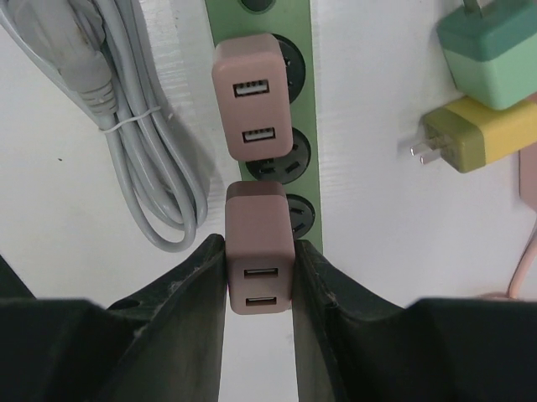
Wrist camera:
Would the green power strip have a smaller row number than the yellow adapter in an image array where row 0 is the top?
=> Yes
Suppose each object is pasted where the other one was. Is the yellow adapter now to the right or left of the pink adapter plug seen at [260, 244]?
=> Left
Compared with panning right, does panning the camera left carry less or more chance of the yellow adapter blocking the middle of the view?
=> Less
